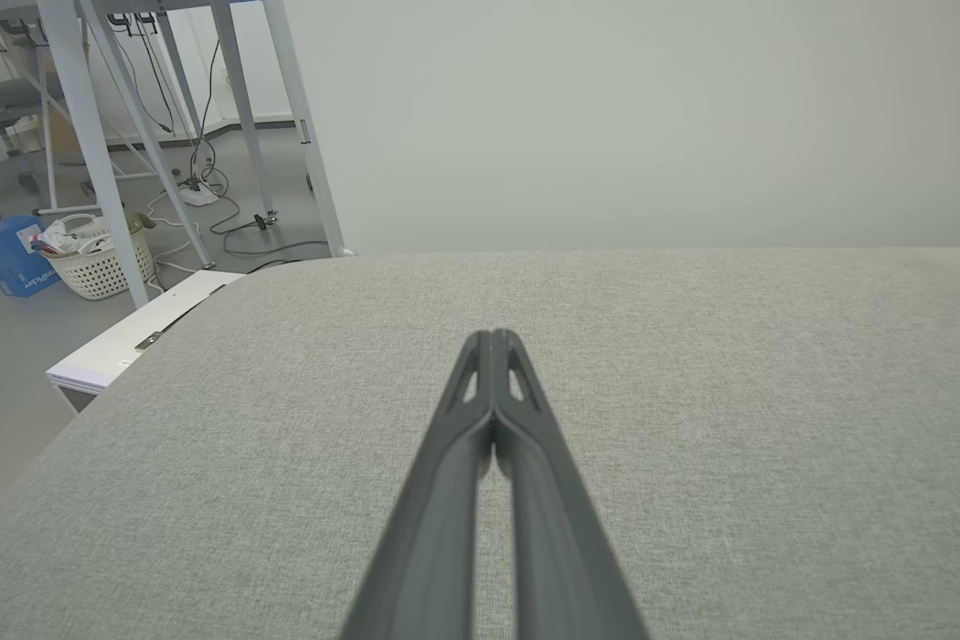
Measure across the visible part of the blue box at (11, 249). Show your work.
True span ≈ 23.2 cm
Opposite edges: (1, 220), (29, 295)
Span in the image = √((29 − 1)² + (295 − 220)²) = 80 px
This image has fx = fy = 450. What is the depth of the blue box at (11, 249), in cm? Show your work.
Depth = focal length × true span ÷ span in the image = 450 × 23.2 ÷ 80 = 130.5 cm
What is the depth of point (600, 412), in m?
0.27
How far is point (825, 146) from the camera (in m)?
0.57
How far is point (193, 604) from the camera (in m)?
0.20
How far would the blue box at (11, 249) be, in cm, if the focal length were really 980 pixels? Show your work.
Depth = focal length × true span ÷ span in the image = 980 × 23.2 ÷ 80 = 284.2 cm
